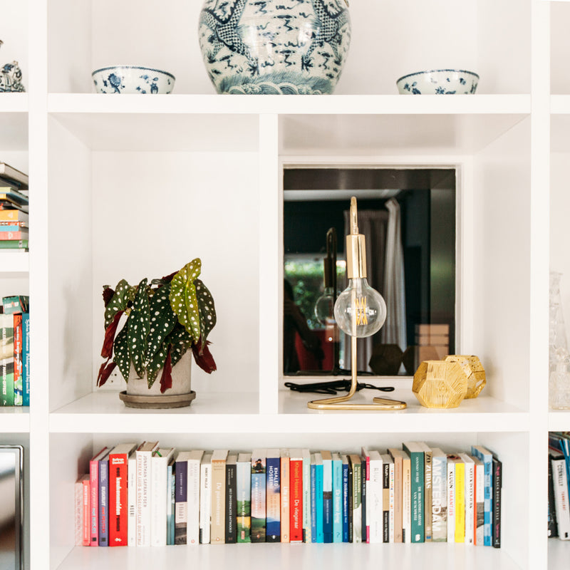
* **the yellow book near (459, 501) depth from viewpoint (meters):** 2.0
* **measured distance the yellow book near (459, 501) to the white book near (144, 491) (meters):** 0.7
* **camera-to-blue book near (486, 490) distance (meters):** 2.0
* **measured depth of the blue and white ceramic bowl near (439, 83) (meters):** 1.9
* **lens-to-green book near (417, 489) distance (meters):** 2.0
* **the red book near (119, 493) depth from viewpoint (meters):** 2.0
* **distance camera to the white book near (144, 491) (meters):** 2.0
